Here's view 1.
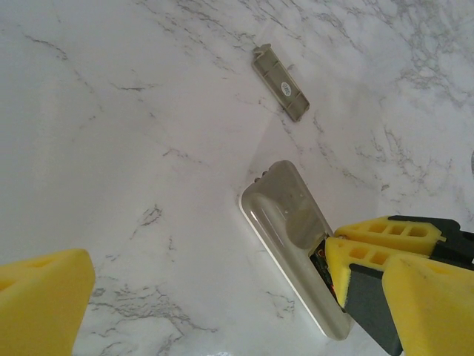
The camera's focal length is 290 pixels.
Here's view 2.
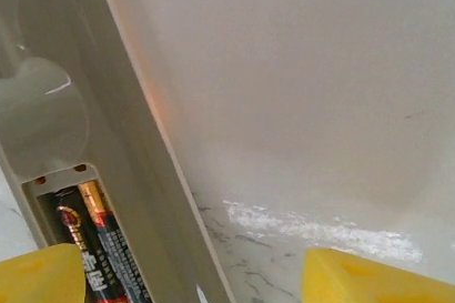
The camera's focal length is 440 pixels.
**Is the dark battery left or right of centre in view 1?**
right

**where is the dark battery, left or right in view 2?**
left

